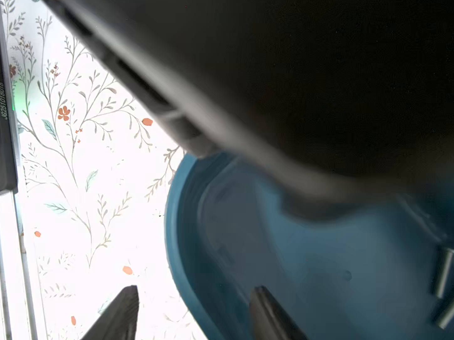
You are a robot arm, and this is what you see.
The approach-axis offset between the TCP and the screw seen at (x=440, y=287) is 39 millimetres.
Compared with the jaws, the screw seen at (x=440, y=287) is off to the right.
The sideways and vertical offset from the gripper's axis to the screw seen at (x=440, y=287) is 169 millimetres right and 43 millimetres down.
